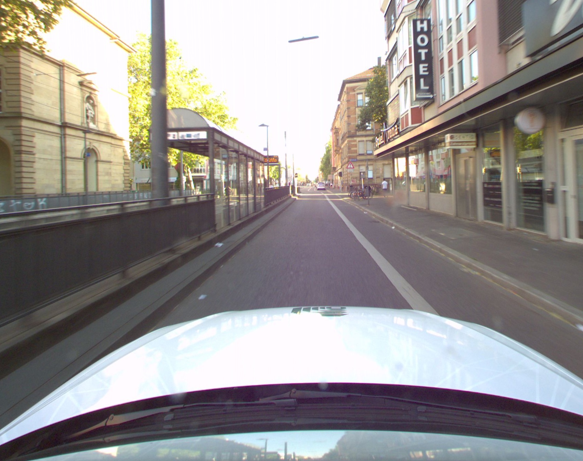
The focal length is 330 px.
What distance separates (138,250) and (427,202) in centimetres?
1345

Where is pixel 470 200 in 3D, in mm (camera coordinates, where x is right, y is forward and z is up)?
(5936, 10611, 971)

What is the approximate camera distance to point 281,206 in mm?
21095

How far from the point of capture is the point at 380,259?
686cm

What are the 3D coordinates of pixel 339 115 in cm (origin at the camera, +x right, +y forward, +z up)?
(965, 6269, 2229)

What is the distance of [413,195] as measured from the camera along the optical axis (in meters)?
17.6

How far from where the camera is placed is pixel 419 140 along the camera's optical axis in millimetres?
12925

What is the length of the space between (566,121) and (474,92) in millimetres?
2745

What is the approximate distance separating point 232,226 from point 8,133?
21.9 metres

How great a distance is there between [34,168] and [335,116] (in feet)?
186

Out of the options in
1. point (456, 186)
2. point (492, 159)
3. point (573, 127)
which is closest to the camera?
point (573, 127)

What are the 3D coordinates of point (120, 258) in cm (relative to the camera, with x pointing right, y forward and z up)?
(-215, 450, -32)

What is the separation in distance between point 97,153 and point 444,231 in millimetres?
29903

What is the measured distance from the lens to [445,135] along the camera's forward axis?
10151 millimetres

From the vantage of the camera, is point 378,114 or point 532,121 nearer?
point 532,121

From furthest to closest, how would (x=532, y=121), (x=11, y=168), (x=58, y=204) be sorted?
(x=11, y=168) > (x=58, y=204) > (x=532, y=121)

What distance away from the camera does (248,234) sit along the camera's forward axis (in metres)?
9.74

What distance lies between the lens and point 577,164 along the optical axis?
20.4 ft

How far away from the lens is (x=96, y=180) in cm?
2981

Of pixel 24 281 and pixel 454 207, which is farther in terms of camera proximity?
pixel 454 207

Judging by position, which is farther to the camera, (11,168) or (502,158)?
(11,168)

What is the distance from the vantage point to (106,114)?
3047 centimetres

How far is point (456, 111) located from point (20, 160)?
2618 centimetres
